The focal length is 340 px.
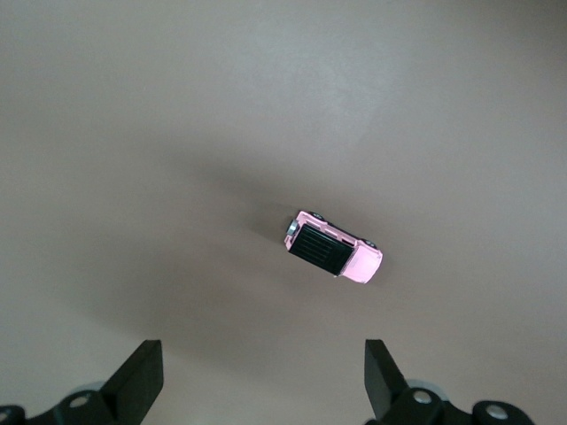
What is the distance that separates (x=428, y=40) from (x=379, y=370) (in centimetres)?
40.0

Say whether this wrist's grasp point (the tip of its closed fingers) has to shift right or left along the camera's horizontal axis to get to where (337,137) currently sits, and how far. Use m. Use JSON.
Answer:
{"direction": "right", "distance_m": 0.075}

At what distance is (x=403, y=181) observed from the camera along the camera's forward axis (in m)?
0.442

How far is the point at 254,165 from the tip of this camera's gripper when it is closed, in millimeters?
309

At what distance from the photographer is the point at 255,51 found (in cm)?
40.6

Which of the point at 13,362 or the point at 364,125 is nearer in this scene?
the point at 364,125

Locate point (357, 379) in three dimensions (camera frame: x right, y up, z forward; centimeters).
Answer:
(10.9, -25.1, 52.5)

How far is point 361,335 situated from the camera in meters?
0.505

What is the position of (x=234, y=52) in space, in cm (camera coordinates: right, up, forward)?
(-6.2, 19.5, 40.8)

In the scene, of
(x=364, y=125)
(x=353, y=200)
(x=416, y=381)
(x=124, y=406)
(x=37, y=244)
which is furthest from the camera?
(x=416, y=381)

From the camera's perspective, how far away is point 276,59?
40.8 centimetres

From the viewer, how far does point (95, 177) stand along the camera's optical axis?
0.455 meters

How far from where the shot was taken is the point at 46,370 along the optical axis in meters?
0.541

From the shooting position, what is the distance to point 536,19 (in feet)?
1.269

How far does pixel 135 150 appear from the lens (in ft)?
1.455

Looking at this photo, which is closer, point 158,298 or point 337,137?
point 337,137

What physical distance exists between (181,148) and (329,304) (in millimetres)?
295

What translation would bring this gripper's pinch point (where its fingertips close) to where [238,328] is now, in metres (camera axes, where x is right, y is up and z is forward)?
(-0.060, -0.105, 0.345)

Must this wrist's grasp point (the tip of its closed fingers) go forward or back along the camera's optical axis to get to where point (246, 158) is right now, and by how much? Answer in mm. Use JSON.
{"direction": "forward", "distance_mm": 277}

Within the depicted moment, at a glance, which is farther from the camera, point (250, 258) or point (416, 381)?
point (416, 381)

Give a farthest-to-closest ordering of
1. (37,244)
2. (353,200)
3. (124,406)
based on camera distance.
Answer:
(37,244), (353,200), (124,406)

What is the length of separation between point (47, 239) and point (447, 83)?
56.9 centimetres

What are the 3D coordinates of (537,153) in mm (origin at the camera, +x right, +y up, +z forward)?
(315, 79, 426)

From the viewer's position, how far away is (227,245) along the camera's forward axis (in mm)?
475

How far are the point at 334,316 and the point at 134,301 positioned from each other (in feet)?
0.965

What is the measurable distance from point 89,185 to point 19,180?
0.095m

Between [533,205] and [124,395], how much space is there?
1.661 feet
